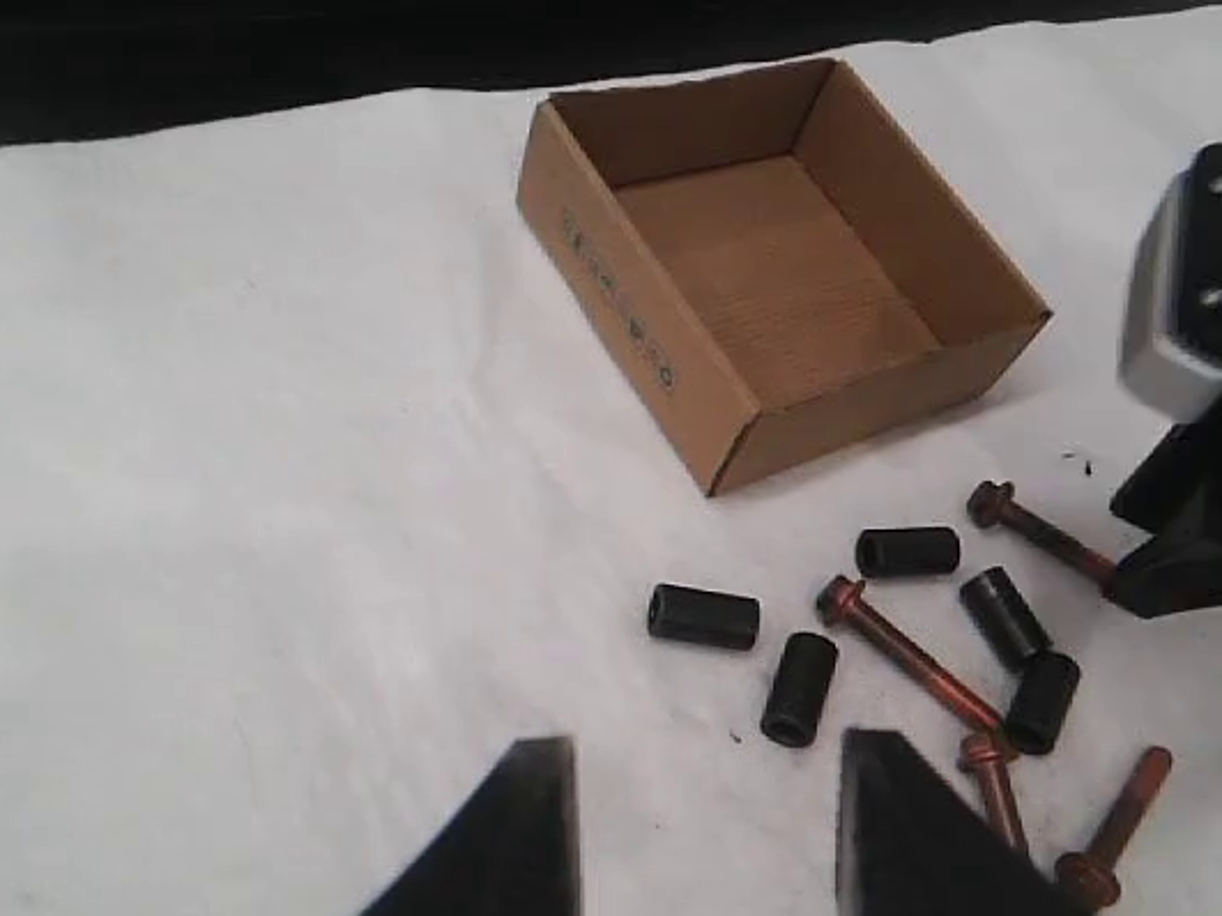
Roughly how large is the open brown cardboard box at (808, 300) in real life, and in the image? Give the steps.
True size: about 16.2 cm
Edge pixels: (667, 86), (894, 430)
Size in the image = sqrt((894 - 667)^2 + (430 - 86)^2) = 412 px
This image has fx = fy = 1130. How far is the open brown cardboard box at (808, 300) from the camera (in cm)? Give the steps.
Distance = focal length * true size / size in the image = 1130 * 16.2 / 412 = 44.4 cm
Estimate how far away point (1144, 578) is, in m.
0.326
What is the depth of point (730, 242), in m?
0.479
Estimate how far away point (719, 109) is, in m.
0.472
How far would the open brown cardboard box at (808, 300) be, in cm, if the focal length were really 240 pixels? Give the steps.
Distance = focal length * true size / size in the image = 240 * 16.2 / 412 = 9.4 cm
